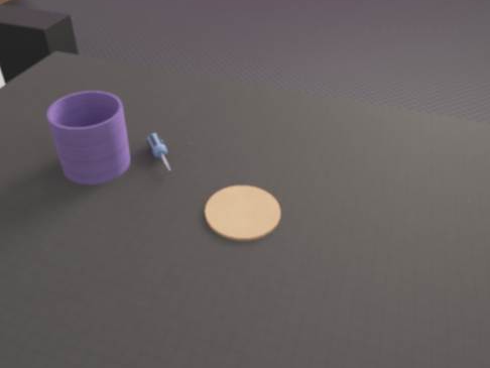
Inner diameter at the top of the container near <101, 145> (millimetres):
83
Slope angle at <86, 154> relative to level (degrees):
89
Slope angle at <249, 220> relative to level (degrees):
0
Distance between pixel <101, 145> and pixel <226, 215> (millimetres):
172
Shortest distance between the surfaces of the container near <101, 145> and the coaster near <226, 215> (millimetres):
127
